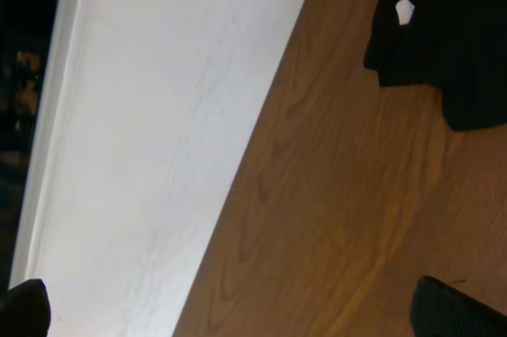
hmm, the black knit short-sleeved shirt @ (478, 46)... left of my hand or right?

For the black knit short-sleeved shirt @ (478, 46), it's right.

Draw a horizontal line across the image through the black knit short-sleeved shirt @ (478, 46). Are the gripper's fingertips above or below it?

In the image, the gripper's fingertips are below the black knit short-sleeved shirt @ (478, 46).

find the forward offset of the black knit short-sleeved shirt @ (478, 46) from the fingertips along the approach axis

About 0.344 meters, forward only.

